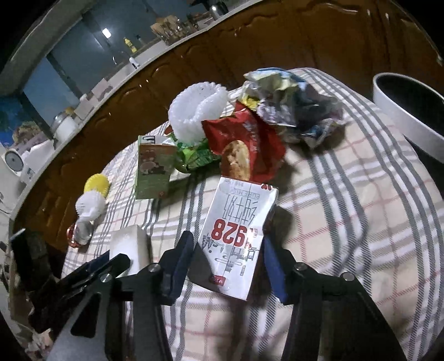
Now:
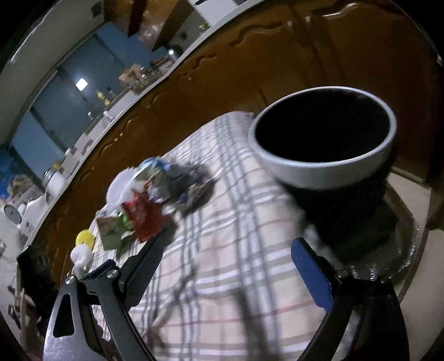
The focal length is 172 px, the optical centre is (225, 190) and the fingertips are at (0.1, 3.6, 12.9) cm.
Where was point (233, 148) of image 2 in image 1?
[354, 97]
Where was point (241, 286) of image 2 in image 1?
[418, 246]
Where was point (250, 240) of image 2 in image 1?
[417, 195]
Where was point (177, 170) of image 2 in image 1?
[313, 93]
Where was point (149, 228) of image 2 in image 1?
[260, 163]
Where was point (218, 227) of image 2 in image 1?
[369, 177]
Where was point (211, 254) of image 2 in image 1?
[380, 209]
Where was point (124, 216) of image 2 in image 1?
[185, 147]
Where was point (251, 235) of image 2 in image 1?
[418, 191]
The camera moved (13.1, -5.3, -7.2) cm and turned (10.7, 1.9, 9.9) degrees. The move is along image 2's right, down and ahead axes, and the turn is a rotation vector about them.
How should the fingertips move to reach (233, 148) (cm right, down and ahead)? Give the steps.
Same point in image 1: (354, 97)
Lens distortion: too large to triangulate
Depth by eye ≈ 25.8 cm
Right of the camera ≈ 1.1 cm
Down from the camera ≈ -6.5 cm
Offset = (right, down, depth) − fingertips = (1.1, -6.5, 25.8) − (0.1, 3.6, 12.9) = (1.0, -10.1, 12.9) cm
Between the fingers? no
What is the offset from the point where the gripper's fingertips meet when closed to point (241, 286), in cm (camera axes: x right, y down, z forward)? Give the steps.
Same point in image 1: (418, 246)
Lens distortion: too large to triangulate
Depth by eye ≈ 12.5 cm
Right of the camera ≈ 1.2 cm
Down from the camera ≈ 7.9 cm
Offset = (right, down, depth) − fingertips = (1.2, 7.9, 12.5) − (0.1, 3.6, 12.9) = (1.1, 4.3, -0.4) cm
Between the fingers? no
